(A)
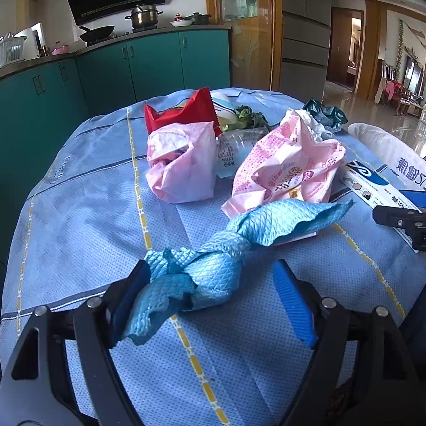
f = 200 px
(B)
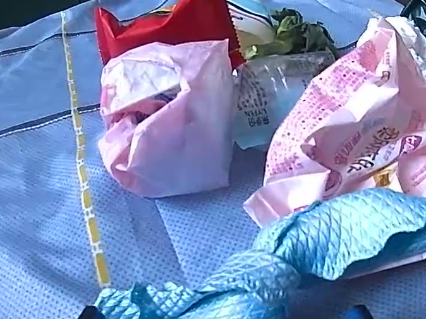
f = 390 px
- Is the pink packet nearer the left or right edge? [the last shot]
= right
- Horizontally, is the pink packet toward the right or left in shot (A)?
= right
